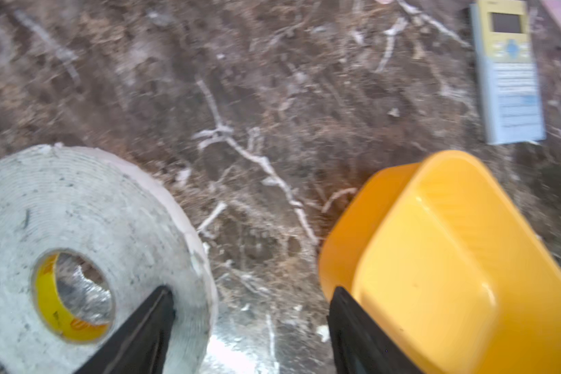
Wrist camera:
finger alignment to the yellow-and-blue calculator @ (511, 104) ... 12.0 inches right / 1.1 inches up
the yellow-and-blue calculator @ (511, 104) forward distance from tips along the gripper's axis ... 8.2 inches
